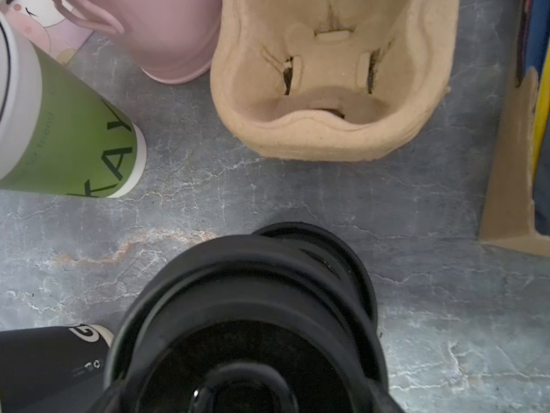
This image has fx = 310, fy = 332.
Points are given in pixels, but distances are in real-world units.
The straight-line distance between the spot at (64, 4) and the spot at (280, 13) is 116 mm.
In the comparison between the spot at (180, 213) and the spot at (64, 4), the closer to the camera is the spot at (64, 4).
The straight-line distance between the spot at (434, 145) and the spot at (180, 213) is 164 mm.
